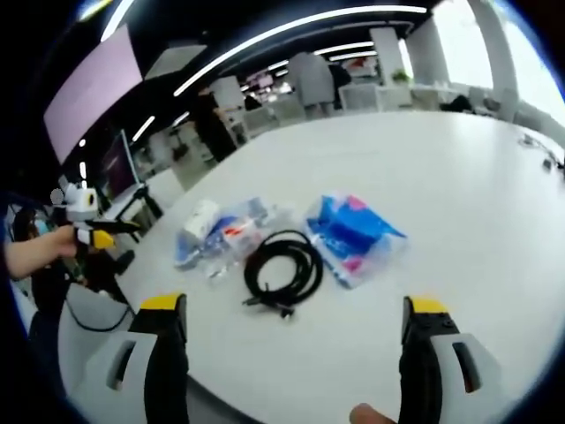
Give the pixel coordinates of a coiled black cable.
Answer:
(284,270)

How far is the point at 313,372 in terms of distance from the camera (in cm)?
13.3

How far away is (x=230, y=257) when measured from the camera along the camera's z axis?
267mm

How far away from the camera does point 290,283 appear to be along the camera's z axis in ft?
0.690

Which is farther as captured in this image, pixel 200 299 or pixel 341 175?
pixel 341 175

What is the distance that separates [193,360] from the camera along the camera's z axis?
161 mm

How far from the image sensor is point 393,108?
2.559 m

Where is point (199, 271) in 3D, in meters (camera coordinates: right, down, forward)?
(-0.164, 0.101, 0.296)

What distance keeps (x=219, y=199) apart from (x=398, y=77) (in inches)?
142.35

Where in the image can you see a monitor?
(115, 168)

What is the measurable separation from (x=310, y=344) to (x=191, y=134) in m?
5.534

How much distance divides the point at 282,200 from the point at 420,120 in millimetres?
719

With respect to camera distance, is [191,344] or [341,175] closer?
[191,344]

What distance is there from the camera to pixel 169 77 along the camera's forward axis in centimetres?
279.1

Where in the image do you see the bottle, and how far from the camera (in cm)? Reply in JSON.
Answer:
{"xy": [201, 217], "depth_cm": 31.8}

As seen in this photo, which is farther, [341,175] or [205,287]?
[341,175]

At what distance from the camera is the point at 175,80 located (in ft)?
10.028

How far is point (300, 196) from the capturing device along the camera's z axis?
0.386 m

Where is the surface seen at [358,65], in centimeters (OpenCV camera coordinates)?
(178.1, -396.9, 354.2)

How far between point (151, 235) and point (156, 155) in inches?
201.08
